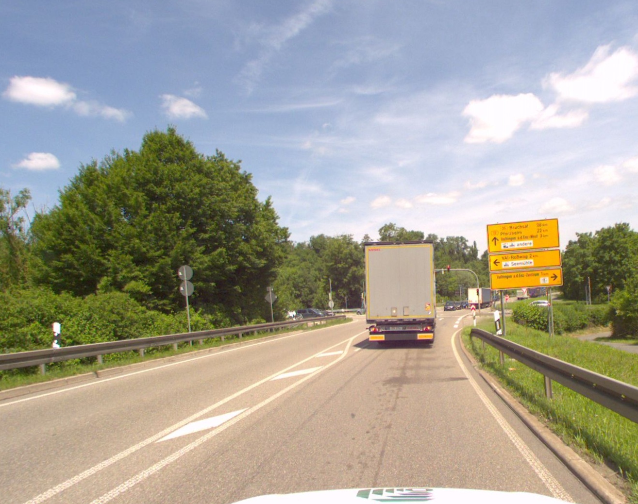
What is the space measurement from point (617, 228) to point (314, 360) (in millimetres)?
73545

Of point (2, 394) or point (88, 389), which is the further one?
point (88, 389)

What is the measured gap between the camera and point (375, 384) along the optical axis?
913 cm

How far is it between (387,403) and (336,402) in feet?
2.78

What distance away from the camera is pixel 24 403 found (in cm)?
884

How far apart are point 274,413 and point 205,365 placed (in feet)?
24.1

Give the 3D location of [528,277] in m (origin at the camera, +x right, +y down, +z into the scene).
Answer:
(9.03, 1.03, 19.08)

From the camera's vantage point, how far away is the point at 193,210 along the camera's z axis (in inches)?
984

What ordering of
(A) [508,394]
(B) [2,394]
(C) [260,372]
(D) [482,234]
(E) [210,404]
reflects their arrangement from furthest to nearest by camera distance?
(D) [482,234] > (C) [260,372] > (B) [2,394] > (E) [210,404] > (A) [508,394]

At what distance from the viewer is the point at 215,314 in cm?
2598

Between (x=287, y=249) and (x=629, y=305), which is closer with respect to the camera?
(x=629, y=305)

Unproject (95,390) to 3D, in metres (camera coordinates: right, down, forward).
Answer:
(-4.38, 2.77, 9.90)

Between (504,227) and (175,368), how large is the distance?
1413cm

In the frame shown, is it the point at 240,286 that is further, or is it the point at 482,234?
the point at 240,286

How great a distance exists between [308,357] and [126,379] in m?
5.38

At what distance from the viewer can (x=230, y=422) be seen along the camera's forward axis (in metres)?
6.41

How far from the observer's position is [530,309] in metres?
32.9

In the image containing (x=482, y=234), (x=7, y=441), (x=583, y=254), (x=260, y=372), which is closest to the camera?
(x=7, y=441)

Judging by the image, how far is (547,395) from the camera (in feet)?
20.8

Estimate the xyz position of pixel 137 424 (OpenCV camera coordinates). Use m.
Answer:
(-2.43, 2.34, 6.64)

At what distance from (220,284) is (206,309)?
2692mm

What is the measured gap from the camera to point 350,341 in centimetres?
2156

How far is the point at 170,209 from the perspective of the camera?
24133 millimetres
